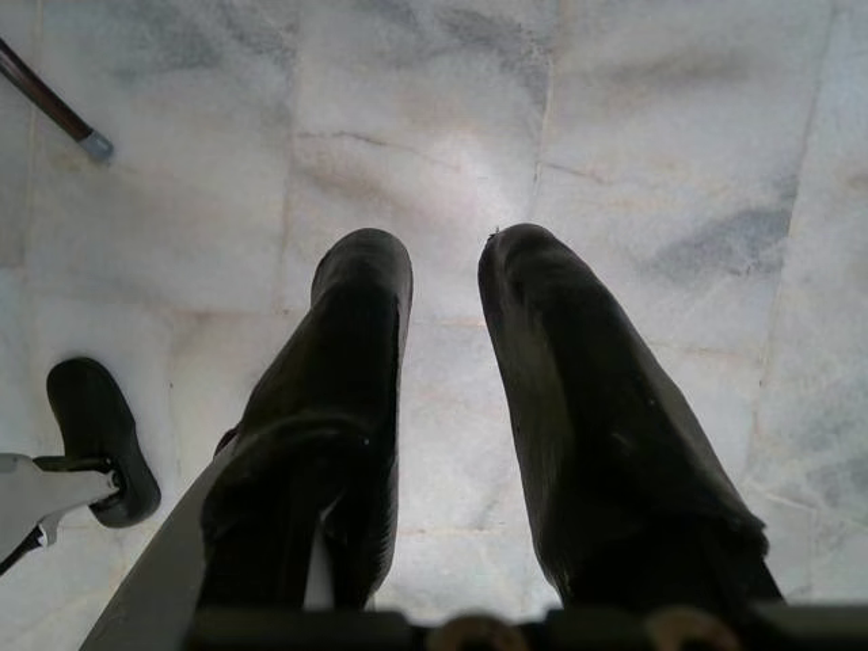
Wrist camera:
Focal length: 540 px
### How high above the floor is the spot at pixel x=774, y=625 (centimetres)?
57.7

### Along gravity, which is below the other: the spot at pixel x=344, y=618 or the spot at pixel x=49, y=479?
spot at pixel x=49, y=479

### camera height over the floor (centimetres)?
62.9

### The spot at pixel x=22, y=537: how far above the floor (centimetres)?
19.0

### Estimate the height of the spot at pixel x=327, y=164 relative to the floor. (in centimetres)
0.0

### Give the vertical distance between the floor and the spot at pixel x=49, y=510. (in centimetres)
15.6

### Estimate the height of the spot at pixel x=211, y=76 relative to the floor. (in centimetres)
0.0

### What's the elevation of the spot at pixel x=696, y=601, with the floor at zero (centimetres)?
56.8

